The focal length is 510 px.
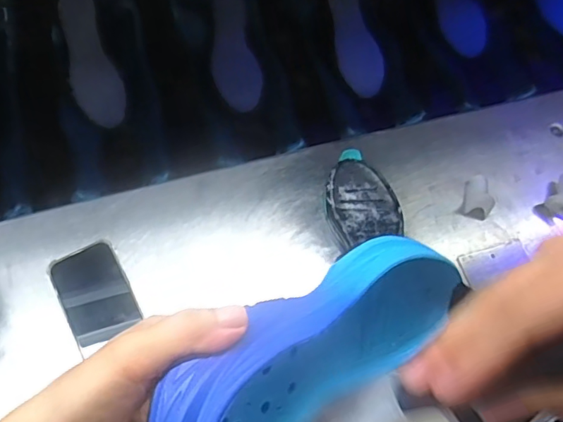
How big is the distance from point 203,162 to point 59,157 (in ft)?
0.70

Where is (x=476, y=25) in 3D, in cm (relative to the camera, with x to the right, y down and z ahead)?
(31.0, -29.9, 82.5)

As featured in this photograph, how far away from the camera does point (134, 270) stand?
569mm

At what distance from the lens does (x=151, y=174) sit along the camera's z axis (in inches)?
26.43

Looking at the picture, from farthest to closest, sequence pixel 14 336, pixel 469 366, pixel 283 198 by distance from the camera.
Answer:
pixel 283 198 → pixel 14 336 → pixel 469 366

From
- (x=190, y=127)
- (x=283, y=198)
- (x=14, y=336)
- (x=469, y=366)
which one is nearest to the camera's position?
(x=469, y=366)

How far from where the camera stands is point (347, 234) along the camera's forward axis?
0.59m

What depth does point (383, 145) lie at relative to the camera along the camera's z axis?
0.67 m

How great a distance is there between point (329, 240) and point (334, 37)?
338 mm

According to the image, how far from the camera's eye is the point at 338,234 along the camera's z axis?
584 mm

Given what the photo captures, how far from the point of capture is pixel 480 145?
2.258 ft

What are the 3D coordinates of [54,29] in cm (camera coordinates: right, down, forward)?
(-34.1, -27.2, 73.3)

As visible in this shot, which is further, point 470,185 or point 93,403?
point 470,185

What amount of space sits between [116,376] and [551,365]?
0.536 ft

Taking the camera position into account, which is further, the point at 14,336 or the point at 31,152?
the point at 31,152

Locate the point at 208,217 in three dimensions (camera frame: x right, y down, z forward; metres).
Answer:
(-0.089, 0.007, 0.602)

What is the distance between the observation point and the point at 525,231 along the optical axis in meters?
0.65

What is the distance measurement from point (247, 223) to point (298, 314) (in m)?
0.37

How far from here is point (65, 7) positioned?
2.245 ft

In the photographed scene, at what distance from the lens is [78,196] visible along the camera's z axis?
63.7 cm

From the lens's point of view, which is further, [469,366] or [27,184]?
[27,184]

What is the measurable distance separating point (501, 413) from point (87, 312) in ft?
1.46
